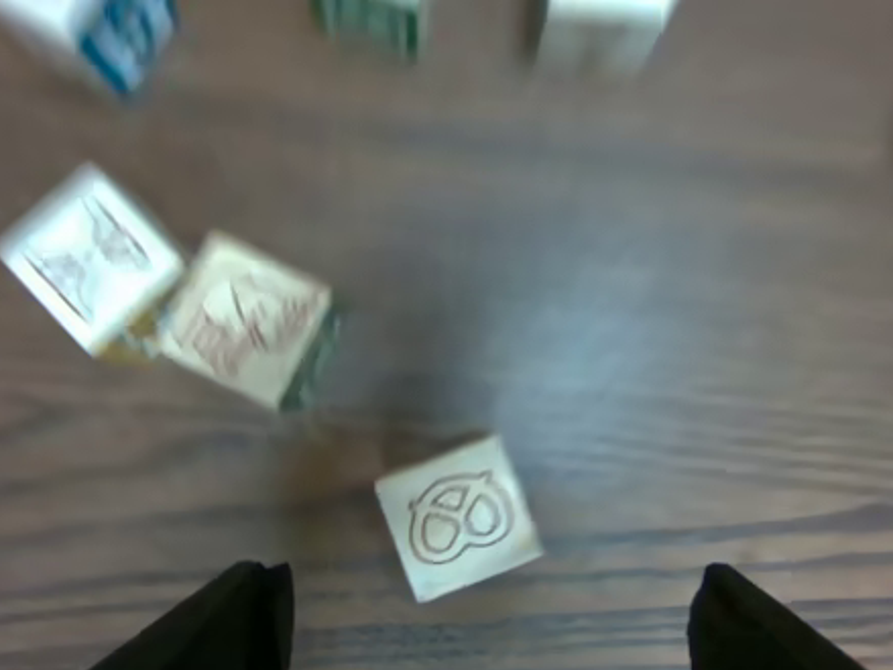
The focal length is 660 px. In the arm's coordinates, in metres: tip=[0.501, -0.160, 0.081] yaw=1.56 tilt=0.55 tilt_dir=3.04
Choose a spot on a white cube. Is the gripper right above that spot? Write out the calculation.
White cube: at (454, 508)
Going straight down, the gripper lands at: (450, 543)
Error right in the picture ≈ 0.001 m
Error up in the picture ≈ 0.007 m
Picture right, in the arm's axes = (cos(yaw), sin(yaw)) = (cos(1.56), sin(1.56)) = (0.011, 1.000)
Picture up, in the arm's axes = (-sin(yaw), cos(yaw)) = (-1.000, 0.011)
Move = error right × picture right + error up × picture up = 0.001 × (0.011, 1.000) + 0.007 × (-1.000, 0.011) = (-0.007, 0.001) m
New position = tip + move = (0.501, -0.160) + (-0.007, 0.001) = (0.494, -0.159) m
Distance to move = √((-0.007)² + 0.001²) = 0.007 m
Lined up (within 0.02 m)? 0.007 < 0.02, so yes
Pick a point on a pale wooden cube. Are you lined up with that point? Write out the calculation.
Pale wooden cube: at (88, 253)
Going straight down, the gripper lands at: (450, 543)
Error right in the picture ≈ -0.082 m
Error up in the picture ≈ 0.063 m
Picture right, in the arm's axes = (cos(yaw), sin(yaw)) = (cos(1.56), sin(1.56)) = (0.011, 1.000)
Picture up, in the arm's axes = (-sin(yaw), cos(yaw)) = (-1.000, 0.011)
Move = error right × picture right + error up × picture up = -0.082 × (0.011, 1.000) + 0.063 × (-1.000, 0.011) = (-0.064, -0.081) m
New position = tip + move = (0.501, -0.160) + (-0.064, -0.081) = (0.437, -0.241) m
Distance to move = √((-0.064)² + (-0.081)²) = 0.103 m
Lined up (within 0.02 m)? 0.103 ≥ 0.02, so no
